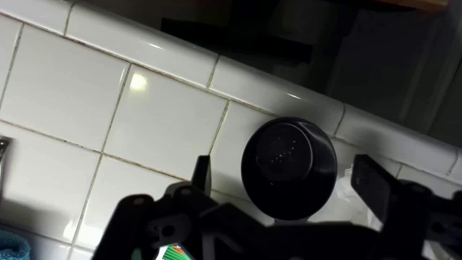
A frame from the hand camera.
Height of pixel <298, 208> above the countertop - 0.040 meters.
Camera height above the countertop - 0.295 meters.
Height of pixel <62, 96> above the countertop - 0.000 meters.
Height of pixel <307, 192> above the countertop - 0.028 meters.
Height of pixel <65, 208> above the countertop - 0.000 meters.
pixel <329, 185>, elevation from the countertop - 0.041 meters.
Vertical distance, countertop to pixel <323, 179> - 0.034 meters.
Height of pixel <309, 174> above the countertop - 0.018 meters.
